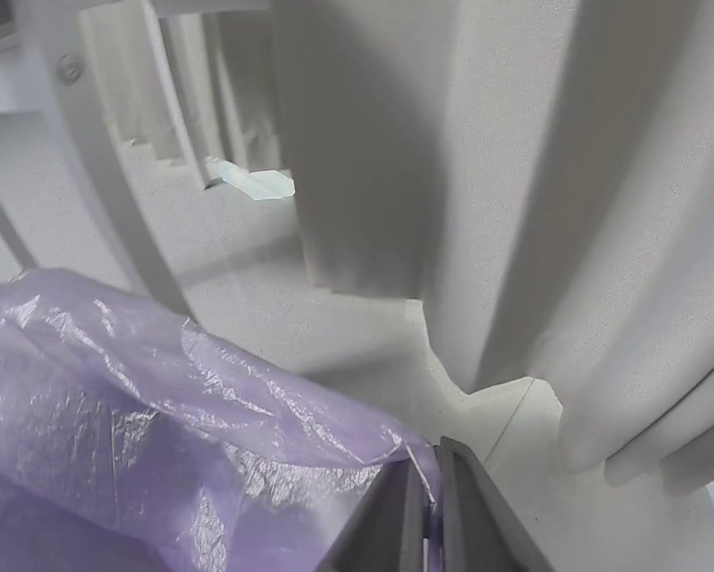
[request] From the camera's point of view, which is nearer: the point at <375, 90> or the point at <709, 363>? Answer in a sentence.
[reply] The nearer to the camera, of the point at <375, 90> and the point at <709, 363>, is the point at <709, 363>.
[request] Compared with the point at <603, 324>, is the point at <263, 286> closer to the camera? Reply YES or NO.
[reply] NO
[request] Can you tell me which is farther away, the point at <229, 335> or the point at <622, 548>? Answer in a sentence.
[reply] Of the point at <229, 335> and the point at <622, 548>, the one farther from the camera is the point at <229, 335>.
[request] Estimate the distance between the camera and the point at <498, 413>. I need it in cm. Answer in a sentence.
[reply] From the viewpoint of this photo, the point at <498, 413> is 38.9 cm away.
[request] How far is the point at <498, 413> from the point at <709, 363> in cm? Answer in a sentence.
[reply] The segment joining the point at <498, 413> and the point at <709, 363> has a length of 26.4 cm.
